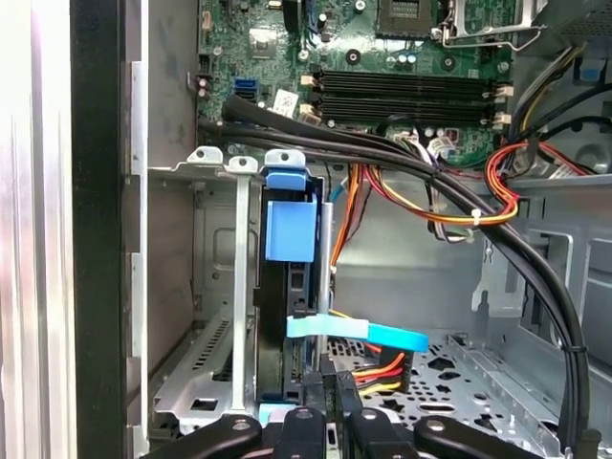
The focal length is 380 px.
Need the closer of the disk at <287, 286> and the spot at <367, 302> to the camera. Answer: The disk at <287, 286>
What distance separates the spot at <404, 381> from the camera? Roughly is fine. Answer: 18 cm
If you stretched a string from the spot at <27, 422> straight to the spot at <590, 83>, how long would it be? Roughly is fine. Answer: 56 cm
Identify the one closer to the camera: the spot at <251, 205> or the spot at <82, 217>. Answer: The spot at <82, 217>
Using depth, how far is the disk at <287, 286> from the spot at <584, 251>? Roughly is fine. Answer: 17 cm
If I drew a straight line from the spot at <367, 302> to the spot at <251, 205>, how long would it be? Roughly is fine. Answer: 19 cm
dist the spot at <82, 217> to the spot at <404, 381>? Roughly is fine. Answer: 16 cm
